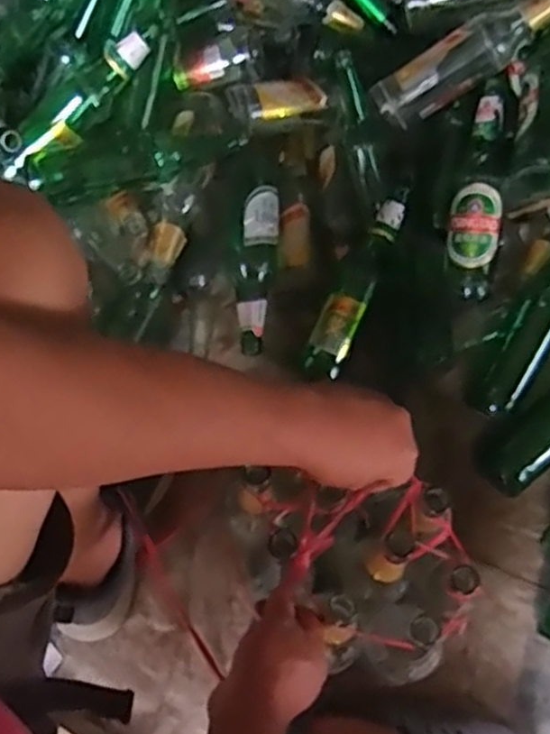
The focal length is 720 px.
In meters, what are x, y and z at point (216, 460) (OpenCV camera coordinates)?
(-0.037, 0.059, 0.450)

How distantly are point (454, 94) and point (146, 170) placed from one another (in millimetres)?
385

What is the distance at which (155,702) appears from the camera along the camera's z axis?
30.51 inches

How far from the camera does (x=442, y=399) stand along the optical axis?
0.881 m

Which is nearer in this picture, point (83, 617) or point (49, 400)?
point (49, 400)

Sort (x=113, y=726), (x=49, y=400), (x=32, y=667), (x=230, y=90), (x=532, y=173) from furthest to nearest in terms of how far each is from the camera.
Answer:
(x=230, y=90) → (x=532, y=173) → (x=113, y=726) → (x=32, y=667) → (x=49, y=400)

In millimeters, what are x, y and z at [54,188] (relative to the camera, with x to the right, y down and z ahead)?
(-261, -210, 856)

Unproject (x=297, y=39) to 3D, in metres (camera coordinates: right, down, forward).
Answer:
(0.031, -0.436, 0.972)

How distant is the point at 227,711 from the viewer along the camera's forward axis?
49.5cm

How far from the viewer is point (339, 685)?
79.9cm

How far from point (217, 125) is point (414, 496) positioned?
572mm

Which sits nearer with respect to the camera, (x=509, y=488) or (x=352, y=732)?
(x=352, y=732)

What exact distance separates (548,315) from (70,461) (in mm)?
652

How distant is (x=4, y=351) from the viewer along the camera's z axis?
1.127 feet

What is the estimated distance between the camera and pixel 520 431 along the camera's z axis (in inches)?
34.00

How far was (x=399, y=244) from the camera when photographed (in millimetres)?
888

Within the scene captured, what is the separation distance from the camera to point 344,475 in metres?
0.524

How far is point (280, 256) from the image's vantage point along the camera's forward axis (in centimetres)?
92.6

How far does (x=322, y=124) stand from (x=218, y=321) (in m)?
0.313

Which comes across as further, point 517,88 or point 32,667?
point 517,88

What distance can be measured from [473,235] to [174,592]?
551mm

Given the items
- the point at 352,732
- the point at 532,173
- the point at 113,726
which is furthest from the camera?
the point at 532,173

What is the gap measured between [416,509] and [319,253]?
471 millimetres
